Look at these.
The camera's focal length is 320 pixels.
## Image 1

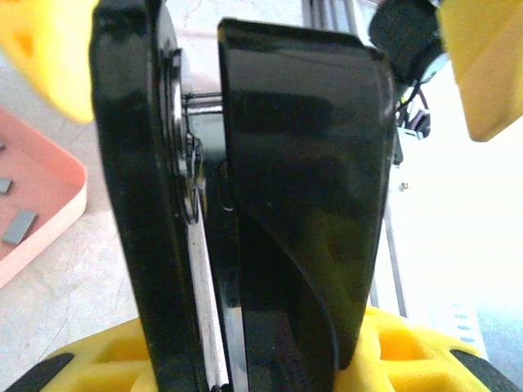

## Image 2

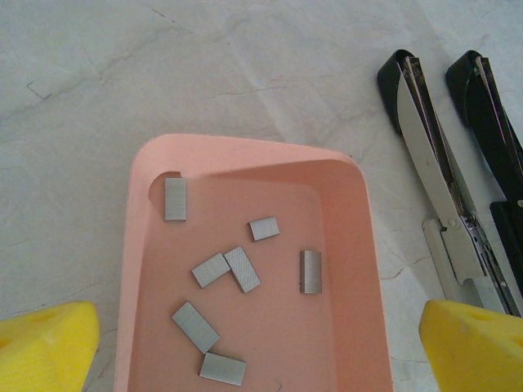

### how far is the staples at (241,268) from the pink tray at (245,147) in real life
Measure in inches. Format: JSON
{"result_in": 2.8}

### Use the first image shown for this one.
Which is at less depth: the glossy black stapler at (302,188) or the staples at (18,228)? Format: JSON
{"result": "glossy black stapler"}

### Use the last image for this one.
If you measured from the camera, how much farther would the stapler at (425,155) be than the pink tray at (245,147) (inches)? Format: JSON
{"result_in": 2.8}

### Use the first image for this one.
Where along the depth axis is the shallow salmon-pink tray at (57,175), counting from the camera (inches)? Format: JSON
{"result_in": 10.7}

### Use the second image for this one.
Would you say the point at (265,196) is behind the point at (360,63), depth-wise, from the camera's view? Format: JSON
{"result": false}

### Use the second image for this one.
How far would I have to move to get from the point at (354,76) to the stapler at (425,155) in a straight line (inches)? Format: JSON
{"result_in": 3.5}

